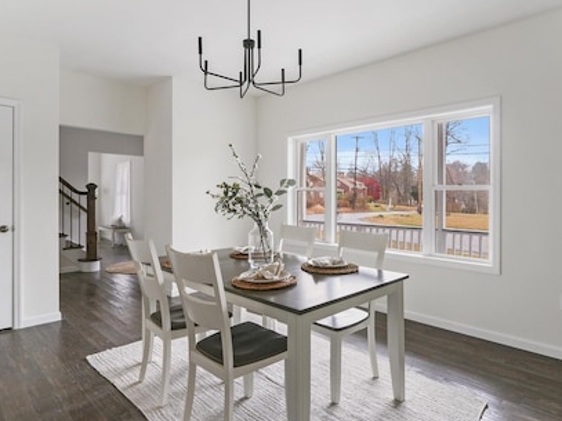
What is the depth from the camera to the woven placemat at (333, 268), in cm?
240.0
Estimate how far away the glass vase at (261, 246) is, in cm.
248.8
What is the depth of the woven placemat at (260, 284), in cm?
202.1
